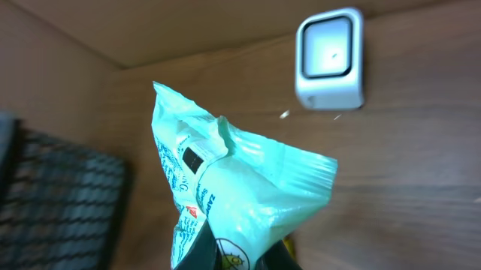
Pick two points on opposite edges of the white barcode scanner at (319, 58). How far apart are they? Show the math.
Physical span: about 8.9 cm
Edge pixels: (296, 58), (361, 58)
Apparent span = 361 - 296 = 65 px
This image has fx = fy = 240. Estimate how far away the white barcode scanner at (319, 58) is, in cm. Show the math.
Distance = focal length * physical span / apparent span = 240 * 8.9 / 65 = 32.9 cm
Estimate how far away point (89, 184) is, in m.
0.52
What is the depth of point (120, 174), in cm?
58.5
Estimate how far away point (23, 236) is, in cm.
43.1
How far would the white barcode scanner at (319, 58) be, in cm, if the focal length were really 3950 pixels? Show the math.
Distance = focal length * physical span / apparent span = 3950 * 8.9 / 65 = 540.8 cm
